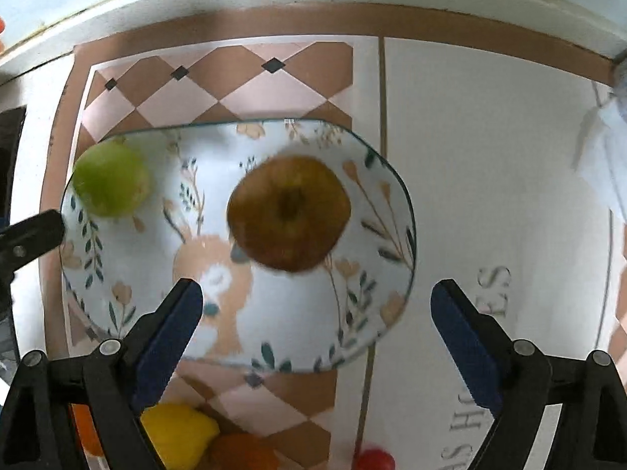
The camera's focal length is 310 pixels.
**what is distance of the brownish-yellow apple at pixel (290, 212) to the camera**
about 5.8 inches

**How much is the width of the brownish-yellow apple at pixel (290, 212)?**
about 2.3 inches

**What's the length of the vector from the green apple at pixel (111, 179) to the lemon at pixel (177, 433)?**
about 7.1 inches

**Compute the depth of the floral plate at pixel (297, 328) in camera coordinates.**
about 7.5 inches

